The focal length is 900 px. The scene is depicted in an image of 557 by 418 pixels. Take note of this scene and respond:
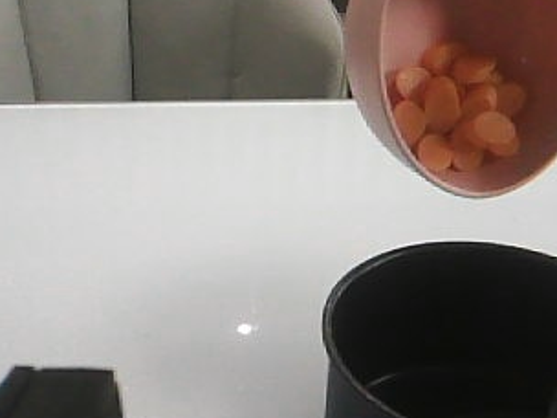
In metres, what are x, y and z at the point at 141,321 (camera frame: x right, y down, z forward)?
(-0.085, 0.071, 0.570)

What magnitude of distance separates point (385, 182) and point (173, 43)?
478mm

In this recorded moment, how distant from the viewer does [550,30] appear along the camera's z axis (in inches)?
15.81

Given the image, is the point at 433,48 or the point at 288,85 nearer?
the point at 433,48

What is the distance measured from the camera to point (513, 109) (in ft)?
1.338

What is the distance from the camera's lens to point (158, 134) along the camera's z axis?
0.821 metres

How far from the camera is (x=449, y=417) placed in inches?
19.31

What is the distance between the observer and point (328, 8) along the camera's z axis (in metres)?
1.094

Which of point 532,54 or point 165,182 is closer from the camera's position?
point 532,54

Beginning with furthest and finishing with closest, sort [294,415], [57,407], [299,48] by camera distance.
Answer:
[299,48] > [294,415] > [57,407]

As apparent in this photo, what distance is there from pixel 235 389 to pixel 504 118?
8.78 inches

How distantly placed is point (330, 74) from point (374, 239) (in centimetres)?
44.9

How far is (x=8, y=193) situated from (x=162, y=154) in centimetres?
13.5

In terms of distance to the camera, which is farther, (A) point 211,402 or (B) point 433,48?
(A) point 211,402

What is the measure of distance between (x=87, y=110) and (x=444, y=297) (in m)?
0.469

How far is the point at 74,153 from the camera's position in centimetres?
77.8

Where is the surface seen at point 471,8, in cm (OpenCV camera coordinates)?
(8.9, -9.3, 41.2)

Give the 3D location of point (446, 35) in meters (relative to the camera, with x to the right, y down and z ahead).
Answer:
(0.078, -0.080, 0.416)

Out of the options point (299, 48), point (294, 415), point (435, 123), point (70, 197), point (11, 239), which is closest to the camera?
point (435, 123)

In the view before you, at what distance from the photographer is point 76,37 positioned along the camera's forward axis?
1106 millimetres

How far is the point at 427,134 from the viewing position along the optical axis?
1.277 feet

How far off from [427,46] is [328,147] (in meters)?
0.404

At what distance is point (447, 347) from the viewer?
1.701ft
